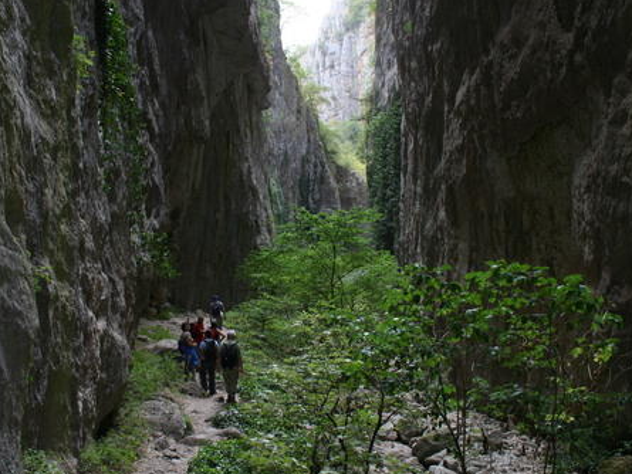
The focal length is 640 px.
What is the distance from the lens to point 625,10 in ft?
26.3

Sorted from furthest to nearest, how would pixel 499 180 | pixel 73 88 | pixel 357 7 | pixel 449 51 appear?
1. pixel 357 7
2. pixel 449 51
3. pixel 499 180
4. pixel 73 88

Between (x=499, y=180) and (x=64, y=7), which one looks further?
(x=499, y=180)

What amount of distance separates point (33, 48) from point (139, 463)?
5.44 meters

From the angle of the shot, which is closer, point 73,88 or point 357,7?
point 73,88

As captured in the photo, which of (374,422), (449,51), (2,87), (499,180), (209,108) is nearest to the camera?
(2,87)

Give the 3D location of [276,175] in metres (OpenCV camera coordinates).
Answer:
(-2.56, -3.95, 40.63)

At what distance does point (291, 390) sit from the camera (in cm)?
715

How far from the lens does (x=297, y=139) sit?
46905 mm

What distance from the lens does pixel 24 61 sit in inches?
258

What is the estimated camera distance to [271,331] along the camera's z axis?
1712 centimetres

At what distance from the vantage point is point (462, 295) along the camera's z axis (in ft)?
16.4

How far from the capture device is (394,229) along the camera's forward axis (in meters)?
30.5

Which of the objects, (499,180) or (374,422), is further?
(499,180)

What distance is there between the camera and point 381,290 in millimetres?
16593

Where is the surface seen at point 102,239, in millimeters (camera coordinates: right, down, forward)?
(-3241, 32, 9553)

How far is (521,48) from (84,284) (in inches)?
318

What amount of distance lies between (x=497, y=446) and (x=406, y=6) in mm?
15039

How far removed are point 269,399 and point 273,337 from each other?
7.73 metres

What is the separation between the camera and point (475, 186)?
13.0 meters

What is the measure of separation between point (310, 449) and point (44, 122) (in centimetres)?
455

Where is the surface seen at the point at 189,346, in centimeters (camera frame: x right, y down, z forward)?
(-275, 239, 1378)

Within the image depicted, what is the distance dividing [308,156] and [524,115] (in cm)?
3864
